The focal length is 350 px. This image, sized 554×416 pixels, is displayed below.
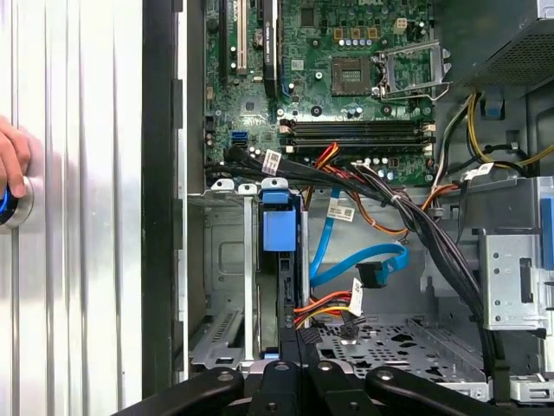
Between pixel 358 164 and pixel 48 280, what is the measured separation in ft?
1.196

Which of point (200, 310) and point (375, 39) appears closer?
point (200, 310)

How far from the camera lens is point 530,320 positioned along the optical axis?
0.216m

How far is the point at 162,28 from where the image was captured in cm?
21.3

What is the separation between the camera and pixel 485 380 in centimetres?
23.1

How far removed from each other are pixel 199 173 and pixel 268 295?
0.522ft

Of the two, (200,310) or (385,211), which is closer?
(200,310)

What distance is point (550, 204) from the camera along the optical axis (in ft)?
0.685

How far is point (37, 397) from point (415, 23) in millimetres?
586

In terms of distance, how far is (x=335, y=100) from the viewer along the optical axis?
1.210 feet

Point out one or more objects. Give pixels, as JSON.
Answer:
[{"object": "loose blue data wire", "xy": [374, 275]}]

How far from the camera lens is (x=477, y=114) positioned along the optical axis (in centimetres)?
37.4

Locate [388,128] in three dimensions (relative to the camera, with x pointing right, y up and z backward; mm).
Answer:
(118, 87, -358)

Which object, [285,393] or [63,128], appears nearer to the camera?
[285,393]

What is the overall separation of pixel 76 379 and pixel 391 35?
0.515 meters

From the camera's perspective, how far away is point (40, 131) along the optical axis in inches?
15.39

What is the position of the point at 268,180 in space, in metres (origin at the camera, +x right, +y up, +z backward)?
(-0.004, 0.020, -0.224)

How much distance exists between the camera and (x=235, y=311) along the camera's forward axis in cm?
36.4
